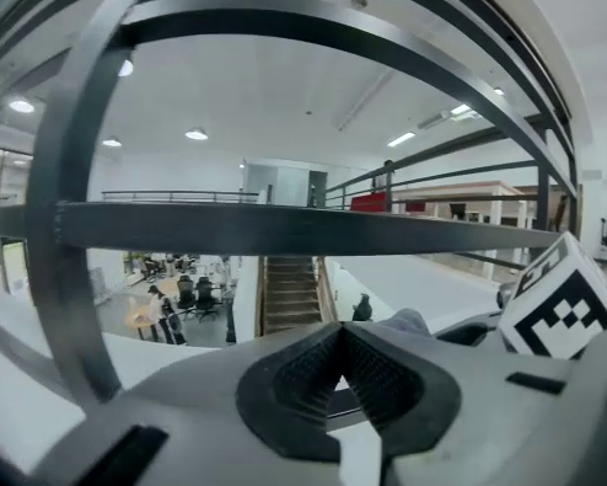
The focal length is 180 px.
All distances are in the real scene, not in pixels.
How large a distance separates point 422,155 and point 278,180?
23.394ft

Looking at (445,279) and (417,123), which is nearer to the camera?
(445,279)

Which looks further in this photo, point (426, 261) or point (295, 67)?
point (295, 67)

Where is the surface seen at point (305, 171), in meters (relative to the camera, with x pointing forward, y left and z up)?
(7.845, -0.019, 3.131)

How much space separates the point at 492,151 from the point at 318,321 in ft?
19.722

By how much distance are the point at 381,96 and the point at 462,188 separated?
13.512 ft

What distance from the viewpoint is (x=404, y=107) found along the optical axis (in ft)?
12.080

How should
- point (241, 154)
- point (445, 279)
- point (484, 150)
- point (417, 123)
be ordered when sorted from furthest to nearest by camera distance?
point (241, 154), point (417, 123), point (484, 150), point (445, 279)

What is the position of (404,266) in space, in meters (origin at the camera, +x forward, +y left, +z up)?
(1.392, -0.836, -0.208)

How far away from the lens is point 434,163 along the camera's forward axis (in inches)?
191.27

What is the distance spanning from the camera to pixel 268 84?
151.29 inches

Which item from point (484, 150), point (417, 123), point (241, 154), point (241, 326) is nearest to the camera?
point (241, 326)

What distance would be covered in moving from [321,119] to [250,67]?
2.941 metres

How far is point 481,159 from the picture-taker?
10.506ft

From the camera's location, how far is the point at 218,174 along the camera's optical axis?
6082 mm

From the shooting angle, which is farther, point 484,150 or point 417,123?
point 417,123

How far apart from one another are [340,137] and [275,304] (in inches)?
225.84

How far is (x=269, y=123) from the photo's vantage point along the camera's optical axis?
5484mm

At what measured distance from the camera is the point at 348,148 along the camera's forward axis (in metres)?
6.011

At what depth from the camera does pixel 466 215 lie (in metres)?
3.501

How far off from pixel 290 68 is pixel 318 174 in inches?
193.09

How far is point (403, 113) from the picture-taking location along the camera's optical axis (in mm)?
3986

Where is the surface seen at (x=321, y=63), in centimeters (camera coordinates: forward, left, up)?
(294.2, -20.1, 379.6)
